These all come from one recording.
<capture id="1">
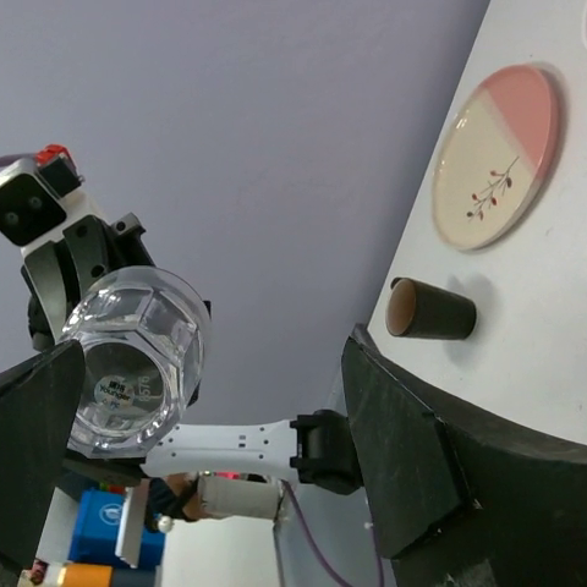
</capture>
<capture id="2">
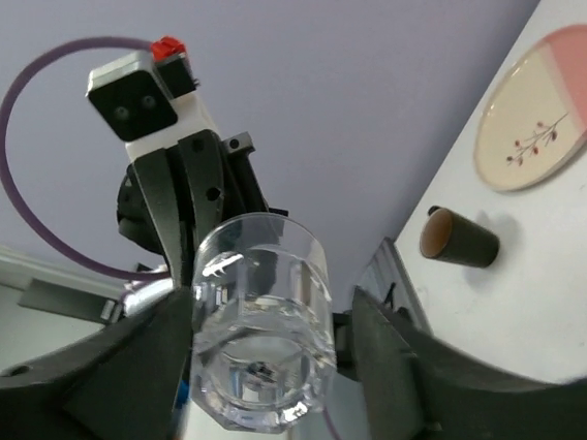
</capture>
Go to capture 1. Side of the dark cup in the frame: right.
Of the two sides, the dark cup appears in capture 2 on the right.
